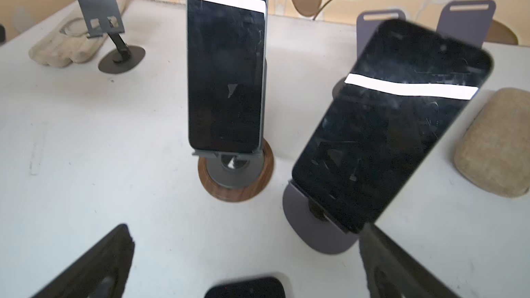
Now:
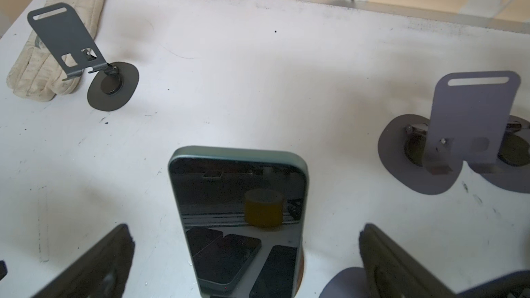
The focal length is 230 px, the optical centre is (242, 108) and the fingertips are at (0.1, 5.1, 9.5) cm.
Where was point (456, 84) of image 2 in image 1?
[368, 19]
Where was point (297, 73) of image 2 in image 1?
[273, 52]
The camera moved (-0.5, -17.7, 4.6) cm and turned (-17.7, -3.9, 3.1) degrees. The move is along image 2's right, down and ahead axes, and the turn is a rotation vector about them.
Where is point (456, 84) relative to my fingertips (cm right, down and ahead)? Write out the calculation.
Match in image 1: (368, 19)
Lens distortion: small
Corrected for the turn = (368, 19) rotated by (17.7, 3.9, -3.1) degrees = (410, -94)
Disparity in y = -94 − 84 = -178 px
Pixels from centre = -94 − 108 = -202 px
Depth = (focal length × move down − pixels from centre × move ahead) ÷ disparity = (230 × (-17.7) − (-202) × 4.6) ÷ (-178) = (-4071 − (-929.2)) ÷ (-178) = -3141.8 ÷ (-178) = 17.7 cm
Right of the camera ≈ 16.4 cm
Down from the camera ≈ -1.7 cm
Offset = (right, down, depth) − fingertips = (16.4, -1.7, 17.7) − (0.1, 5.1, 9.5) = (16.3, -6.8, 8.2) cm
Between the fingers? no
